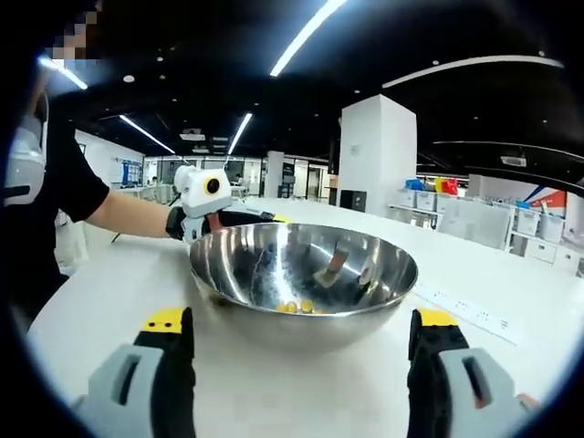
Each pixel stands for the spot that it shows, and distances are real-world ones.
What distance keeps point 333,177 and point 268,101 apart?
2.14 meters

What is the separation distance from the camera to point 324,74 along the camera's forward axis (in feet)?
7.81

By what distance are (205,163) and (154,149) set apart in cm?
215.8

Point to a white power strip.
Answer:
(465, 310)

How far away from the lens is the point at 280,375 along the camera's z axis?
0.389 feet

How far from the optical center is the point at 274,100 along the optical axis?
336.2cm

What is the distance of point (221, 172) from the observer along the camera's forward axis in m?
0.27

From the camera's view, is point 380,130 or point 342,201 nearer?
point 380,130

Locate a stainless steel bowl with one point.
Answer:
[306, 274]

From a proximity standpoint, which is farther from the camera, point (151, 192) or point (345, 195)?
point (151, 192)

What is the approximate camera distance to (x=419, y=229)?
76.6 cm

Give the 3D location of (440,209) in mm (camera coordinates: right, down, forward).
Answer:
(1608, -124, 1796)

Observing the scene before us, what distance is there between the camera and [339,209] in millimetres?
1272

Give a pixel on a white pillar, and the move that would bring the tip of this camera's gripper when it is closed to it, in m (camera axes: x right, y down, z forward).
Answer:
(379, 151), offset (1.149, -1.080, 2.430)

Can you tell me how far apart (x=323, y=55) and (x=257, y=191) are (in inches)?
184.89

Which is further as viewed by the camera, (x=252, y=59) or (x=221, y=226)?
(x=252, y=59)

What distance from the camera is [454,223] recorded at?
914 millimetres

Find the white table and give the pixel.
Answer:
(109, 292)

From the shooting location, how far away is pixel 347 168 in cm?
322.1

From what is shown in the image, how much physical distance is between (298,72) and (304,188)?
11.933 feet

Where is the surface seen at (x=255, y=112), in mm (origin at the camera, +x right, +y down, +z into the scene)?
(-1077, -2532, 3940)
